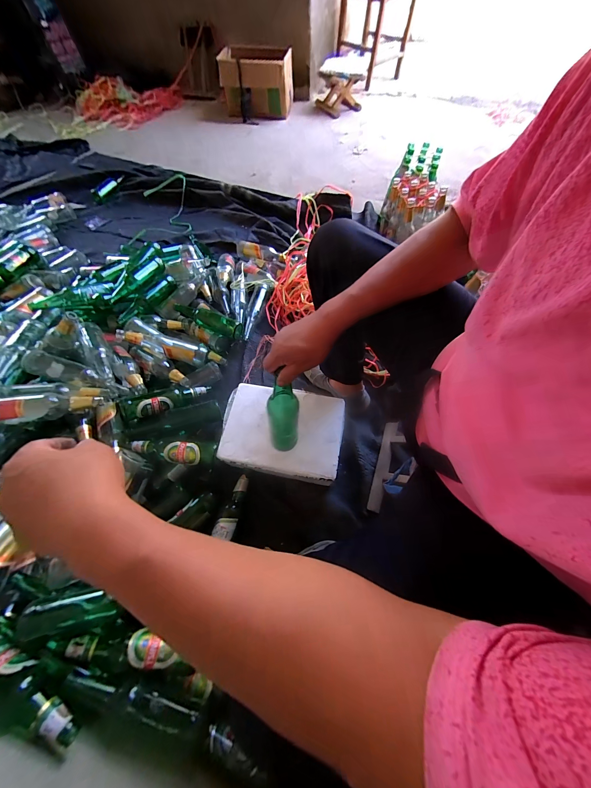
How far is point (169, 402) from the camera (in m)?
0.77
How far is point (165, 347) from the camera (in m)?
0.83
